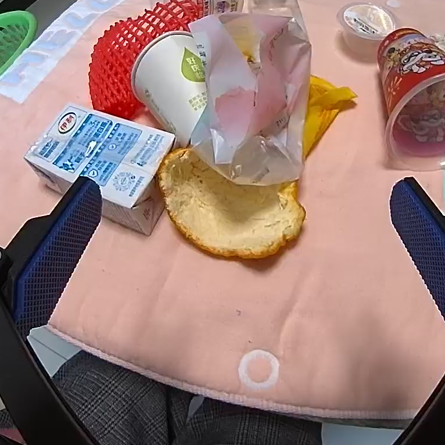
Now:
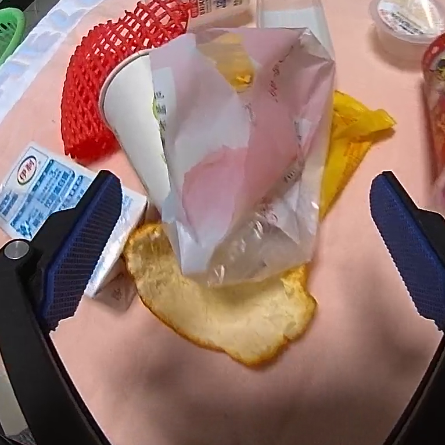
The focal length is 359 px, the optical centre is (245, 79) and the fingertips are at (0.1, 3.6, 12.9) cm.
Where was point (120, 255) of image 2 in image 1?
[153, 177]
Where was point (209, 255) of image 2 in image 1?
[232, 154]
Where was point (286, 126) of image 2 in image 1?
[279, 84]
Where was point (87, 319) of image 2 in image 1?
[114, 246]
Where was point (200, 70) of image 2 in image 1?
[224, 36]
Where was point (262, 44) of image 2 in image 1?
[264, 24]
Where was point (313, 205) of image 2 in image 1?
[299, 144]
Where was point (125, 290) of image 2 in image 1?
[153, 211]
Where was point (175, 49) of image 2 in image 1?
[206, 21]
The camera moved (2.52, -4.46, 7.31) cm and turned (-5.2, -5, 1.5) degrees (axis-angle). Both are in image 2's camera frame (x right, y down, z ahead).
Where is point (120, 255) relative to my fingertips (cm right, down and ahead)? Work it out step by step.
Match in image 1: (153, 177)
Lens distortion: too large to triangulate
Depth by eye: about 15.6 cm
Right of the camera: about -6.3 cm
Down from the camera: about 8.8 cm
Offset = (right, down, depth) - fingertips = (-6.3, 8.8, 15.6) - (0.1, 3.6, 12.9) = (-6.4, 5.2, 2.7) cm
Between the fingers? no
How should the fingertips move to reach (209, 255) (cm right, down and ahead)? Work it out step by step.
Match in image 1: (232, 154)
Lens distortion: too large to triangulate
Depth by eye: about 12.4 cm
Right of the camera: about -1.4 cm
Down from the camera: about 6.7 cm
Offset = (right, down, depth) - fingertips = (-1.4, 6.7, 12.4) - (0.1, 3.6, 12.9) = (-1.5, 3.1, -0.5) cm
Between the fingers? no
